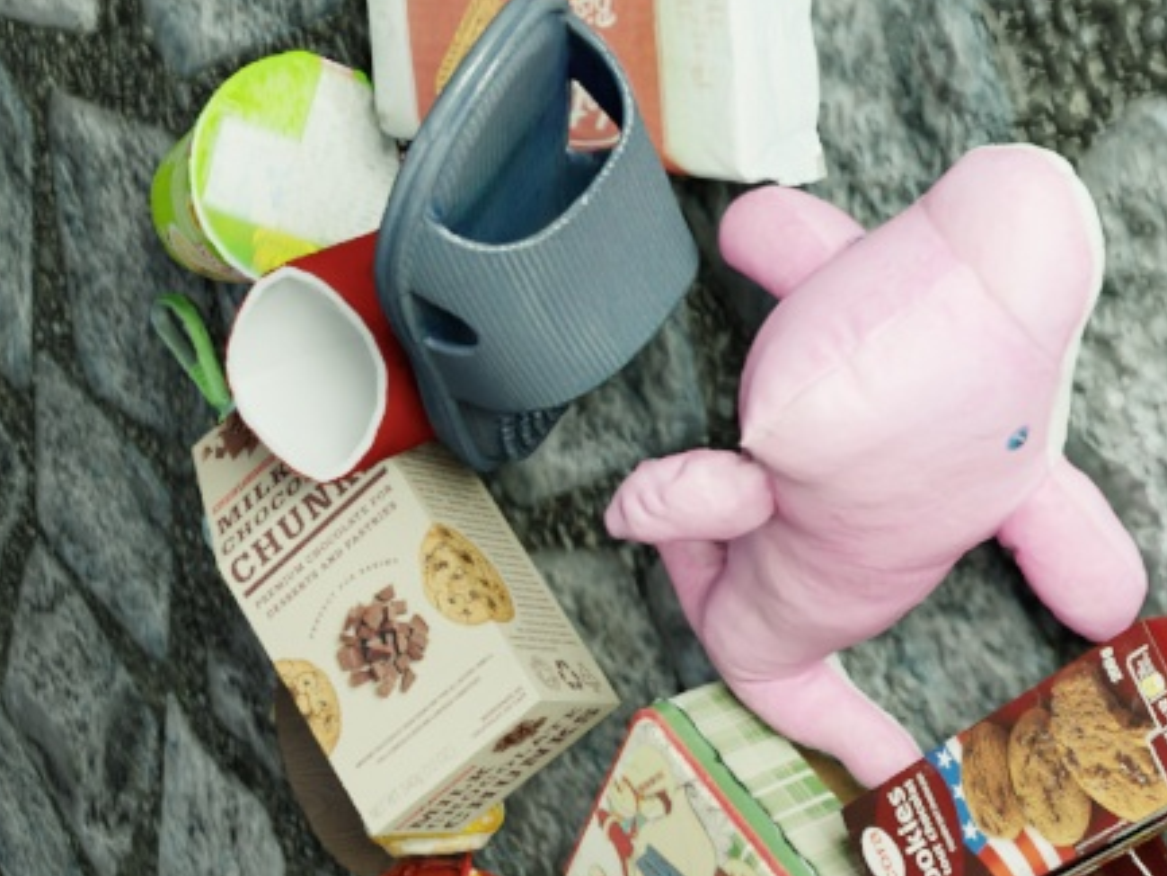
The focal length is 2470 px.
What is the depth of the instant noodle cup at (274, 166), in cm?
106.3
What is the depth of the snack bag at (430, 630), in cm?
104.5
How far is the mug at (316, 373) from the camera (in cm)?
96.8
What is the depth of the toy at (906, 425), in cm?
77.3
